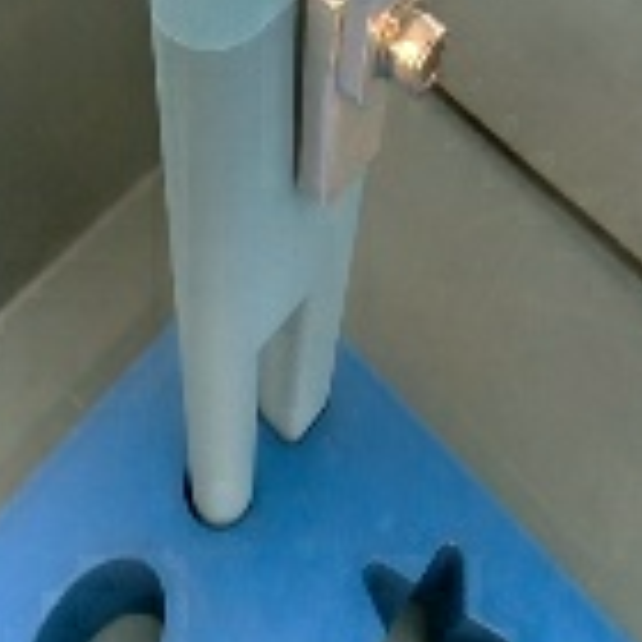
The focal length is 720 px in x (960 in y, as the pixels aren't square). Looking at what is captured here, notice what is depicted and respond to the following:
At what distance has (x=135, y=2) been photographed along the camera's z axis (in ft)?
0.964

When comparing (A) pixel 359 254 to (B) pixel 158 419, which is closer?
(B) pixel 158 419

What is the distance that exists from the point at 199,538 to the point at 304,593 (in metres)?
0.034

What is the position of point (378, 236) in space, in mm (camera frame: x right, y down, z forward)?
(26, -30, 340)

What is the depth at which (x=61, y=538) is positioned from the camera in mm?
215

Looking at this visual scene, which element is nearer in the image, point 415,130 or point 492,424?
point 492,424

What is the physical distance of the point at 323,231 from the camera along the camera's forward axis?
6.75 inches

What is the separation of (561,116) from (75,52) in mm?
227

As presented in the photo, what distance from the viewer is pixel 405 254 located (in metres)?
0.338

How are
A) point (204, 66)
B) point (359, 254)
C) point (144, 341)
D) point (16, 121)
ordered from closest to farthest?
point (204, 66), point (16, 121), point (144, 341), point (359, 254)

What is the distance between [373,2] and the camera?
0.111m

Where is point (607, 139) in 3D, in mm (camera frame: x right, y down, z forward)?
(133, -64, 344)

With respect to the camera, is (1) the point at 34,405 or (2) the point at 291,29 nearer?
(2) the point at 291,29

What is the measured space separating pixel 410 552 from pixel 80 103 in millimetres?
190

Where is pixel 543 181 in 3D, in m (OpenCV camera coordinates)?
(0.109, -0.052, 0.364)

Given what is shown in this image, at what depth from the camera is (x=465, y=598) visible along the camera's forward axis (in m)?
0.227

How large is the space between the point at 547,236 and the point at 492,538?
15.4cm

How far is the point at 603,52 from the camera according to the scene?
34.0 cm

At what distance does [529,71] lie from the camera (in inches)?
13.98

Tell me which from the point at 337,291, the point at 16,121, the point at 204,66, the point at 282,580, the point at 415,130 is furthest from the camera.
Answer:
the point at 415,130

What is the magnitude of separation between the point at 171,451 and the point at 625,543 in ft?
0.598

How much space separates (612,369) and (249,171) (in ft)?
0.801

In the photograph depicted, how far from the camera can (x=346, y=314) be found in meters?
0.320
